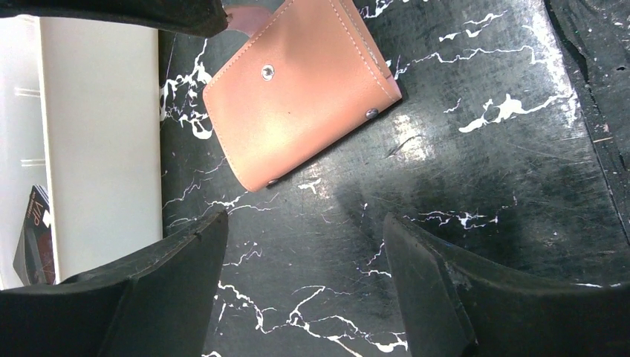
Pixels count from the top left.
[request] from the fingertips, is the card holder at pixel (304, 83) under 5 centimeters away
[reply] no
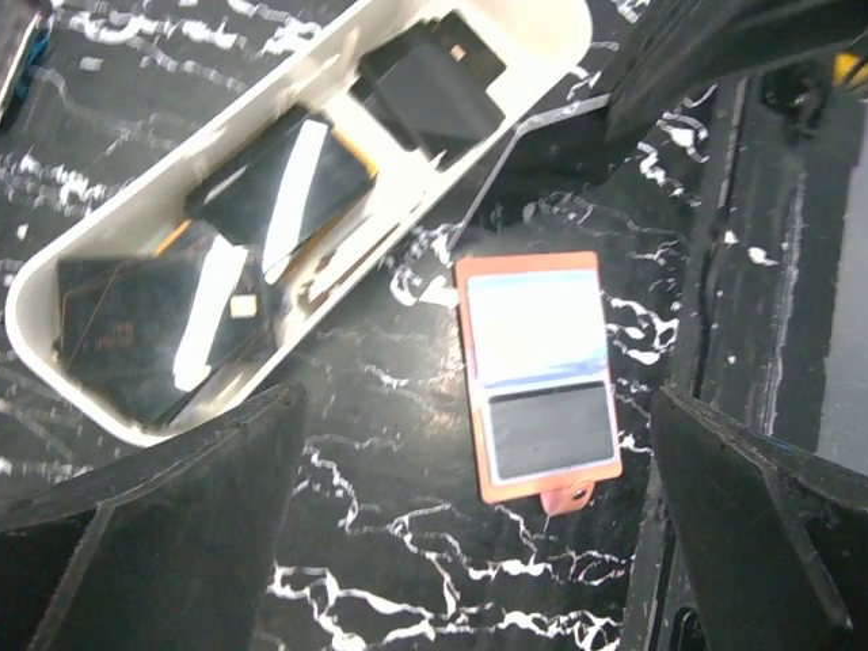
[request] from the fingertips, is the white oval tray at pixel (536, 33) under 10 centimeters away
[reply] no
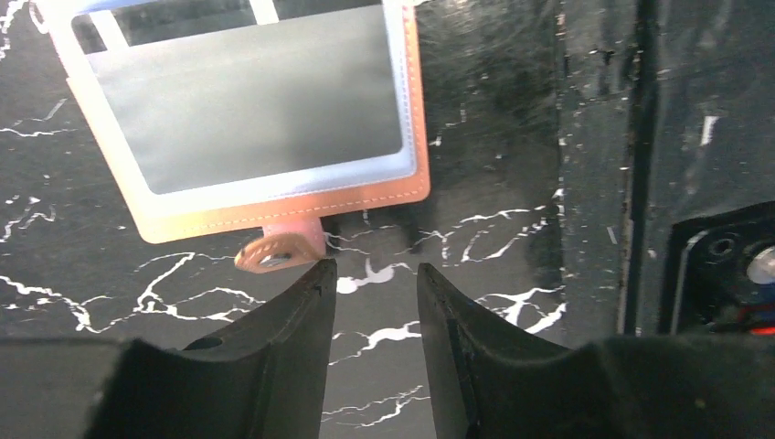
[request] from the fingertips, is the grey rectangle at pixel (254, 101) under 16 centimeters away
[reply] yes
